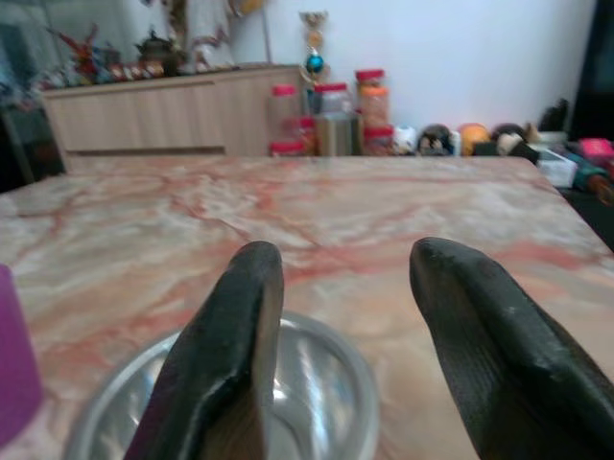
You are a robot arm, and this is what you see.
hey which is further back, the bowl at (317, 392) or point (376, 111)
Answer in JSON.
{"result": "point (376, 111)"}

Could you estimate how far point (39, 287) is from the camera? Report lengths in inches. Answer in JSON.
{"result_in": 14.3}

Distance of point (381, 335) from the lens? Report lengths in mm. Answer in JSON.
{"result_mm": 258}

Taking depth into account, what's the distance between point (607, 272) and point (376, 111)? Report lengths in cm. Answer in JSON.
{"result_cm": 100.3}

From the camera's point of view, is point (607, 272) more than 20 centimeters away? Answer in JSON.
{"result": true}

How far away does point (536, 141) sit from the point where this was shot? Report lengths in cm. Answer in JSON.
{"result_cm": 119.7}

